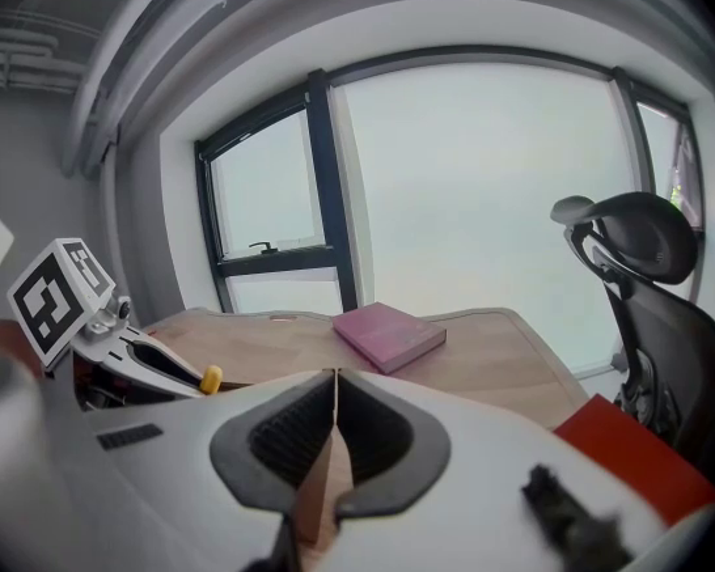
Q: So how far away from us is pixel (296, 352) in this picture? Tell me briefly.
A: That's 0.429 m.
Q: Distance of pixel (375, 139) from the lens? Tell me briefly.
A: Maybe 0.765 m.
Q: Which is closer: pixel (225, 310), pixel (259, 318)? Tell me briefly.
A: Pretty sure it's pixel (259, 318).
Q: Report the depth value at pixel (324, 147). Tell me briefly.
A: It's 0.730 m away.
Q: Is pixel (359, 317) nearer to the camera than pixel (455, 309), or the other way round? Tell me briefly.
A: Pixel (359, 317), by the look of it.
